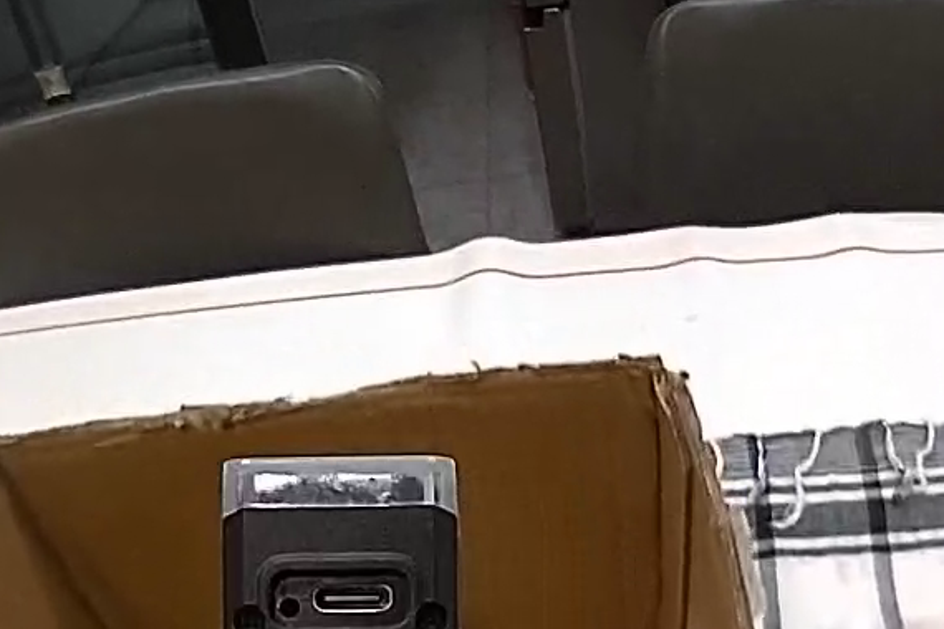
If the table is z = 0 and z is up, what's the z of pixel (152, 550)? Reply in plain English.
It's 8.3 cm up.

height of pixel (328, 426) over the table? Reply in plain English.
Its height is 13.2 cm.

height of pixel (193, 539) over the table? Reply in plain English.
Its height is 8.7 cm.

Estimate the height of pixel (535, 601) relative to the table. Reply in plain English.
Its height is 3.3 cm.

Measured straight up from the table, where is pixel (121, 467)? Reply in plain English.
Its height is 12.6 cm.

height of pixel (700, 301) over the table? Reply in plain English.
Its height is 0.0 cm.

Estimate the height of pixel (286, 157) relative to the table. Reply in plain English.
Its height is 7.0 cm.

